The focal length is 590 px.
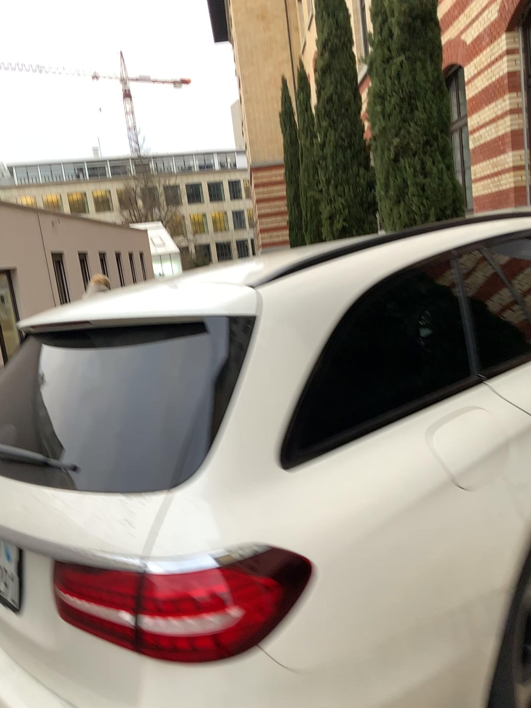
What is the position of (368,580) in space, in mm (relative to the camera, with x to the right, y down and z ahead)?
(191, 432, 1082)

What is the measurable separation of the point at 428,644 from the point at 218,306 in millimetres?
803

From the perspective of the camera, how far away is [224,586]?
0.98m

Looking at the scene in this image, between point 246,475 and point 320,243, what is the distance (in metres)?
0.91

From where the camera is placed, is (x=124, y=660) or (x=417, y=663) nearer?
(x=124, y=660)

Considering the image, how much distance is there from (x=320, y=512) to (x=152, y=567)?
12.5 inches

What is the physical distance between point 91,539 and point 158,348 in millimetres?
420

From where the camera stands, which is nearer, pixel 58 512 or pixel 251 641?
pixel 251 641

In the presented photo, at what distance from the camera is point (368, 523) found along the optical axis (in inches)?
44.0

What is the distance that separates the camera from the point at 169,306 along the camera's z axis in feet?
4.36

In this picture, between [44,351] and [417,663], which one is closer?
[417,663]

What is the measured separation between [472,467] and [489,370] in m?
0.36

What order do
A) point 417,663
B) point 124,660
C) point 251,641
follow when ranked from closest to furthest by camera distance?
point 251,641, point 124,660, point 417,663

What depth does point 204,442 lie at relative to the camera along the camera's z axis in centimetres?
111

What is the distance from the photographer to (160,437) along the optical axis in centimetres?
115

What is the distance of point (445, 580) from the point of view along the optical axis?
1.19 metres

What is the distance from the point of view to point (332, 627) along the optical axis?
1023mm

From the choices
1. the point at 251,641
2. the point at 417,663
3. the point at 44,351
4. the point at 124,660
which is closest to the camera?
the point at 251,641

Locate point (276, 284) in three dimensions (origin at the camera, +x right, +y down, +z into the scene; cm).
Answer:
(3, -14, 137)

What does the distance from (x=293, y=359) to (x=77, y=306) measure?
0.59 meters

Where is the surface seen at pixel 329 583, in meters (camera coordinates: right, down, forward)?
(0.11, 0.42, 1.04)

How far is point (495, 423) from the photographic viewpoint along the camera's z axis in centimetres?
146

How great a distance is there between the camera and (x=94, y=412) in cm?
127
